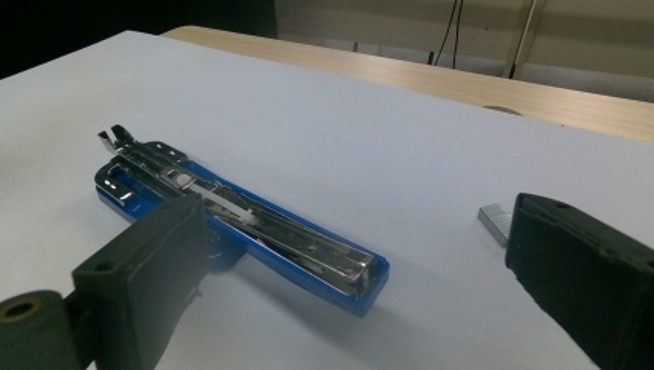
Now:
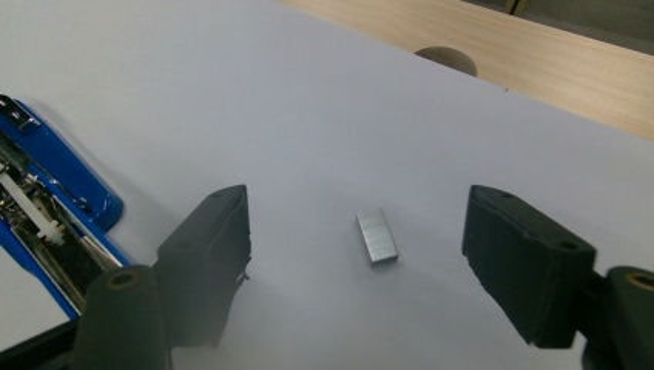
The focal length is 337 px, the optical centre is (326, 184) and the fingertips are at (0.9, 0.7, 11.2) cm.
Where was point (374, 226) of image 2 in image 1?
[498, 214]
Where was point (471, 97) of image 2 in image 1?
[537, 132]
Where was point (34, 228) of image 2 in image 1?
[234, 216]
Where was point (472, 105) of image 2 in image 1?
[541, 136]
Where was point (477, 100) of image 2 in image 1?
[543, 133]
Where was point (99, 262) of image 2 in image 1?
[303, 233]
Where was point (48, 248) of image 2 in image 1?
[252, 228]
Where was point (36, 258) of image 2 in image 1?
[245, 234]
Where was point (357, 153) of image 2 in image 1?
[462, 170]
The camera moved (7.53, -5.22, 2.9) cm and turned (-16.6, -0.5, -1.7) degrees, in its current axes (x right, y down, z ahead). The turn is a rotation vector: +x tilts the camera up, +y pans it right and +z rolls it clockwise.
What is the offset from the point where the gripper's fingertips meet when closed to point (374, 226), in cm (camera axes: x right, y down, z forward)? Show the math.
Match in image 1: (498, 214)
Lens distortion: small
With the camera's turn undone = (498, 214) rotated by (16.6, 0.5, 1.7) degrees = (505, 121)
Parallax in x = 505 - 374 = 131 px
Pixels from centre = 505 - 326 = 179 px
Depth = (focal length * move right - pixels from centre * move ahead) / parallax = (337 * 7.53 - 179 * 2.9) / 131 = (2537.61 - 519.1) / 131 = 2018.51 / 131 = 15.4 cm
Right of the camera = (x - centre x) * depth / focal length = (374 - 326) * 15.4 / 337 = 2.2 cm
Down from the camera = (y - centre y) * depth / focal length = (226 - 184) * 15.4 / 337 = 1.9 cm
From the fingertips = (right, down, depth) - fingertips = (2.2, 1.9, 15.4) - (0.9, 0.7, 11.2) = (1.3, 1.2, 4.2) cm
Between the fingers? no
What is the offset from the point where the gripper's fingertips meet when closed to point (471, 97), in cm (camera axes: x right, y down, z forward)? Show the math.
Match in image 1: (537, 132)
Lens distortion: small
With the camera's turn undone = (537, 132) rotated by (16.6, 0.5, 1.7) degrees = (564, 31)
Parallax in x = 564 - 471 = 93 px
Pixels from centre = 564 - 326 = 238 px
Depth = (focal length * move right - pixels from centre * move ahead) / parallax = (337 * 7.53 - 238 * 2.9) / 93 = (2537.61 - 690.2) / 93 = 1847.41 / 93 = 19.9 cm
Right of the camera = (x - centre x) * depth / focal length = (471 - 326) * 19.9 / 337 = 8.6 cm
Down from the camera = (y - centre y) * depth / focal length = (97 - 184) * 19.9 / 337 = -5.1 cm
From the fingertips = (right, down, depth) - fingertips = (8.6, -5.1, 19.9) - (0.9, 0.7, 11.2) = (7.7, -5.8, 8.7) cm
Between the fingers? no
